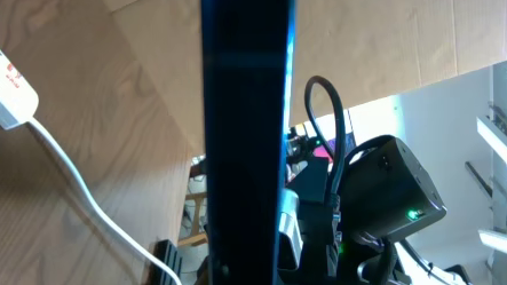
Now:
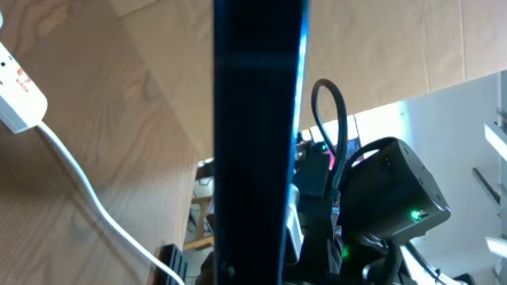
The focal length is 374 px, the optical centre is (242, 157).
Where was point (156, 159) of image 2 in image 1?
[149, 155]
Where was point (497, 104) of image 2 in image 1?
[489, 98]
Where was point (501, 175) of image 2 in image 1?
[494, 168]
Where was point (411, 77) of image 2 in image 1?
[404, 71]
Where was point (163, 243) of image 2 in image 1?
[157, 238]
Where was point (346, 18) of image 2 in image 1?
[338, 13]
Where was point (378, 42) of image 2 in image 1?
[370, 37]
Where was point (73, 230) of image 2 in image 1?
[67, 227]
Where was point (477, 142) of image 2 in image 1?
[470, 136]
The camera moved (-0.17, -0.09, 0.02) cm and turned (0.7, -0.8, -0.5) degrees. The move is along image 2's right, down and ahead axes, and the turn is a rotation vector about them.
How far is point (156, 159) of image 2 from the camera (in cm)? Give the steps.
In image 1: (149, 155)
Lens distortion: small
Without the rotation = (149, 155) rotated by (-0.7, 0.8, 0.5) degrees = (155, 159)
Shift in x = 155 - 156 = -1 px, too small to triangulate
Estimated depth ≈ 75.7 cm
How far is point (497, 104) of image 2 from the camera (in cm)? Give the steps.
In image 1: (489, 98)
Lens distortion: small
Without the rotation = (489, 98) rotated by (-0.7, 0.8, 0.5) degrees = (497, 104)
Shift in x = 497 - 497 = 0 px, too small to triangulate
Estimated depth ≈ 371.2 cm
